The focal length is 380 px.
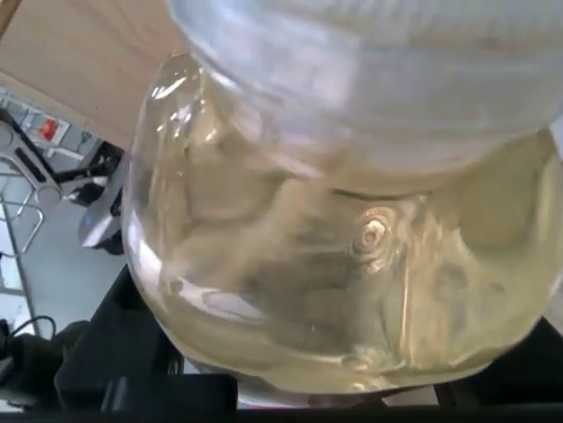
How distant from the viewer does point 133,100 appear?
563mm

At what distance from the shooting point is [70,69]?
1.608ft

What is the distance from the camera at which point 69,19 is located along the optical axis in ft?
1.506

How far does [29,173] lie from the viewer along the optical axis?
145.1 centimetres

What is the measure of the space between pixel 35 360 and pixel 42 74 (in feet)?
1.192

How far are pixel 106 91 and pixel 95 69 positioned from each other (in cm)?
3.3

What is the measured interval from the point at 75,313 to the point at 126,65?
5.423 feet

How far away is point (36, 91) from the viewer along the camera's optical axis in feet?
1.574

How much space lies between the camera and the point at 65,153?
2.144 metres

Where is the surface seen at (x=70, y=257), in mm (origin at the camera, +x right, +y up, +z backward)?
(-1151, -254, -2025)

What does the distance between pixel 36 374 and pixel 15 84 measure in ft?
1.193

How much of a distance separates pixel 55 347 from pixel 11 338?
0.196 feet

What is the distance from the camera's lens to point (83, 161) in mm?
1746

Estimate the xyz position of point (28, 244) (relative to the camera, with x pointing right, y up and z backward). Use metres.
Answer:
(-1.638, -0.217, -2.379)

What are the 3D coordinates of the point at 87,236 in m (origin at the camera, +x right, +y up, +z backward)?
(-0.831, -0.108, -1.591)

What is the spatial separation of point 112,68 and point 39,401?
448 mm

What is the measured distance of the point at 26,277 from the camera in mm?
2264

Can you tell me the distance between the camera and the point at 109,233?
1596 millimetres
